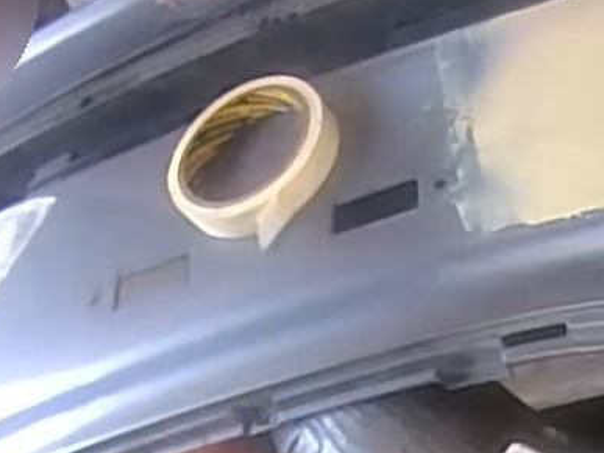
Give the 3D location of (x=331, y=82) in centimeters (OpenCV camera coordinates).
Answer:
(1.7, -8.3, 61.9)

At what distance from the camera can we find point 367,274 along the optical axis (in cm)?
54.0

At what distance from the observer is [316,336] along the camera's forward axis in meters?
0.54

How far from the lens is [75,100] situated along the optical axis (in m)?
0.82

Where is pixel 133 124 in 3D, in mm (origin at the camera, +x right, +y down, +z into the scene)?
(-113, -70, 764)

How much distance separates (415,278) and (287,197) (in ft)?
0.29

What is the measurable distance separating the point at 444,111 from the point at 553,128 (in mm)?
65

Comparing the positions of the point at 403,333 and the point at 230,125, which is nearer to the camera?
the point at 403,333

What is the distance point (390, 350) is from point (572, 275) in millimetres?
97

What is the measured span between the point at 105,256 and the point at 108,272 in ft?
0.04

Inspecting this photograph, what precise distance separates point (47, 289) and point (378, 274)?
0.23m

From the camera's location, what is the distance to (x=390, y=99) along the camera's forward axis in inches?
23.19

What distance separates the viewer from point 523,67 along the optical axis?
1.844ft

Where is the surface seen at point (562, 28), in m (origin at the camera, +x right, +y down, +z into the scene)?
(0.142, -0.109, 0.572)

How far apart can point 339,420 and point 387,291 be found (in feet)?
0.23

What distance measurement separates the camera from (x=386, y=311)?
1.717 feet

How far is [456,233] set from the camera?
1.692 feet

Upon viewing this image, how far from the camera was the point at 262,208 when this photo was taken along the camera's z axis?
56.6 cm

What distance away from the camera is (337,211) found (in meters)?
0.56

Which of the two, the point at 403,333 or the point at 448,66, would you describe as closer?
the point at 403,333
